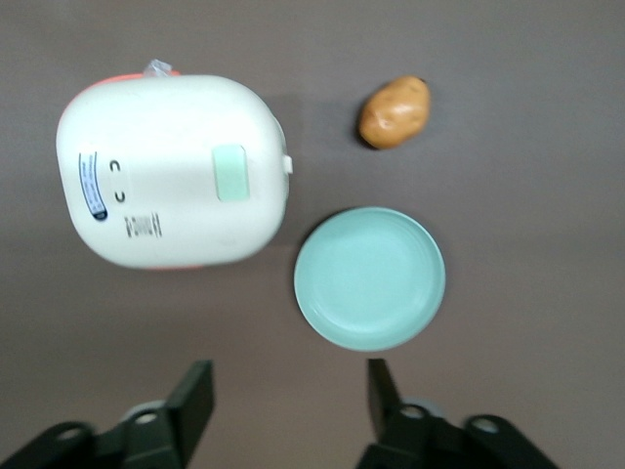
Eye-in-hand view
Looking through the camera, the point at <20, 366> is about 54.3 centimeters away.
Looking through the camera, the point at <494, 326> is about 53.3 centimeters away.
Looking through the camera, the point at <159, 215> is about 31.3 centimeters away.
Looking through the camera, the point at <494, 335> is about 53.6 centimeters away.
Looking through the camera, the point at <108, 320> is about 53.0 centimeters away.
Looking through the camera, the point at <591, 403> is about 55.7 centimeters away.
The point at <312, 350> is at a depth of 53.9 centimeters.
